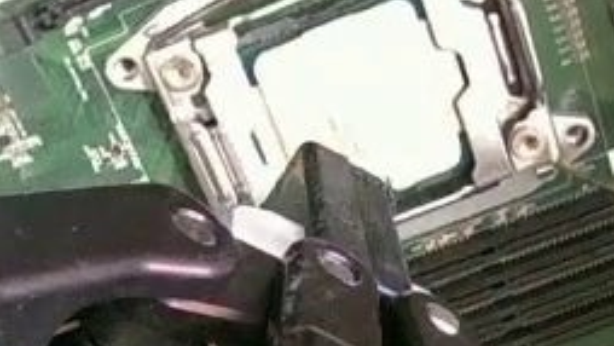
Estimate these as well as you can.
Would a 3 centimetres slot accommodate the cpu widthwise?
No

Checking: how far is the cpu from my camera right now? A rough figure will do. Tell me briefly.
It's about 22 centimetres away.

